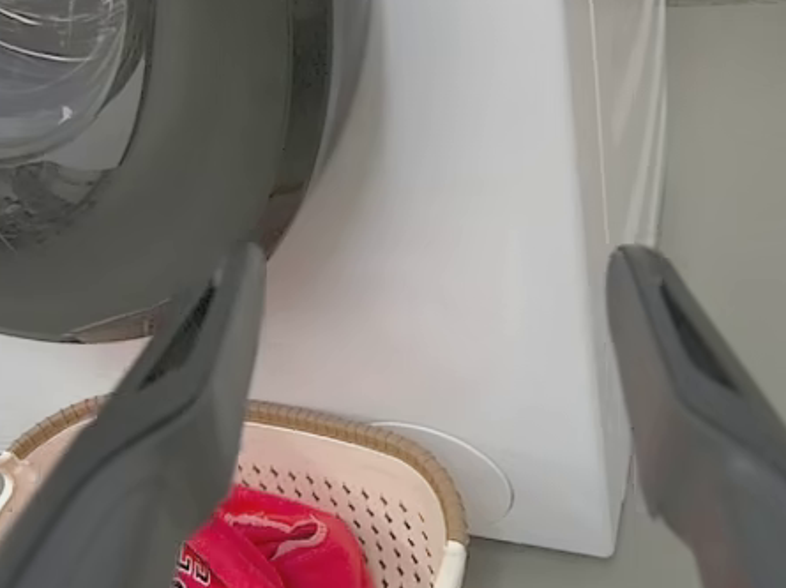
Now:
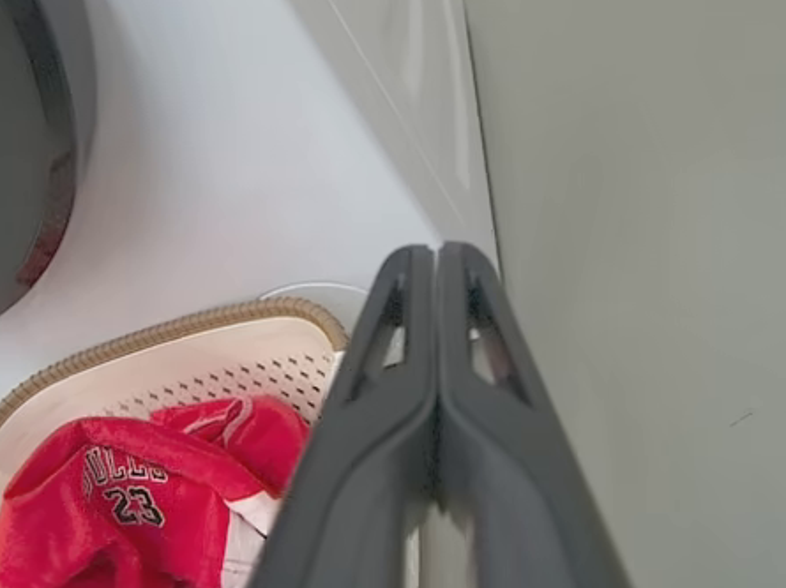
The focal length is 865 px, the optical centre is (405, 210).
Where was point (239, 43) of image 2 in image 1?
[500, 181]
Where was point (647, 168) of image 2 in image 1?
out of view
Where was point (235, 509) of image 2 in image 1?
out of view
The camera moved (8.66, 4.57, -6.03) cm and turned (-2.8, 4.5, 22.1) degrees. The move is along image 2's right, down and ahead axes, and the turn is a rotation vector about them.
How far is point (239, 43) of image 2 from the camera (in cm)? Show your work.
Same point in image 1: (500, 181)
Lens distortion: small
Corrected for the turn = (500, 181) rotated by (2.8, -4.5, -22.1) degrees = (408, 119)
Parallax in x = 408 - 239 = 169 px
Pixels from centre = 408 - 405 = 3 px
Depth = (focal length * move right - pixels from centre * move ahead) / parallax = (865 * 8.66 - 3 * (-6.03)) / 169 = (7490.9 - (-18.09)) / 169 = 7508.99 / 169 = 44.4 cm
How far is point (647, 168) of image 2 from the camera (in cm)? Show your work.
Same point in image 1: out of view, so can't triangulate
Estimated depth ~ 71.3 cm
